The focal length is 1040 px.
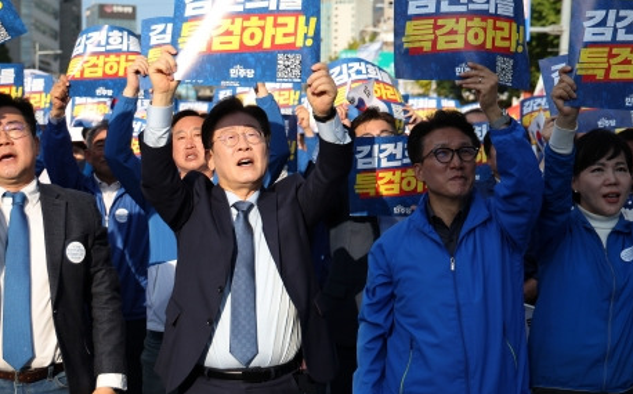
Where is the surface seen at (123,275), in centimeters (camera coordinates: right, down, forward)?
(-109, 45, 589)

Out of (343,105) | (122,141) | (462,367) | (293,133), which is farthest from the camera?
(343,105)

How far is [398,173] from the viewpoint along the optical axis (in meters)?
6.10

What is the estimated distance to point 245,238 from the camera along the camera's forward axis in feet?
14.1

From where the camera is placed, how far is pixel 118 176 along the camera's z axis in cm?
522

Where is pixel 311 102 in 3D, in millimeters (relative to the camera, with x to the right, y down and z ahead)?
(-21, -395, 4393)

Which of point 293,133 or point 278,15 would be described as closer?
point 278,15

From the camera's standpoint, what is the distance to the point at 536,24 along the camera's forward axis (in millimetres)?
33485

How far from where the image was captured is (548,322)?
4455 mm

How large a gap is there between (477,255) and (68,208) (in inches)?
63.4

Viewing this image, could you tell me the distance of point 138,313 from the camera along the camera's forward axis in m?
5.83

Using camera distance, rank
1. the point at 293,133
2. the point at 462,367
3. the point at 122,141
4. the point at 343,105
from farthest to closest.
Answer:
the point at 343,105
the point at 293,133
the point at 122,141
the point at 462,367

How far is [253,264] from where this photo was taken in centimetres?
426

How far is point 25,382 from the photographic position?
3.87 m

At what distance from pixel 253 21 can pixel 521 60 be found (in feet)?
4.72

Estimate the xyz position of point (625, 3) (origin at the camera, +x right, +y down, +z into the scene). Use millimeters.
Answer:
(1572, -986, 5381)

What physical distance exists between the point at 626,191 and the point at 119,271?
2.82m

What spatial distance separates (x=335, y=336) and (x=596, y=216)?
74.1 inches

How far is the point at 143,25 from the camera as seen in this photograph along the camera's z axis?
8.13 meters

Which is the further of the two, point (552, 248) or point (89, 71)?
point (89, 71)

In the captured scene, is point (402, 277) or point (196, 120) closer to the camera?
point (402, 277)

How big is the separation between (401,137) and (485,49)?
97cm

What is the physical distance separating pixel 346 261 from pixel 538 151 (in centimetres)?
334
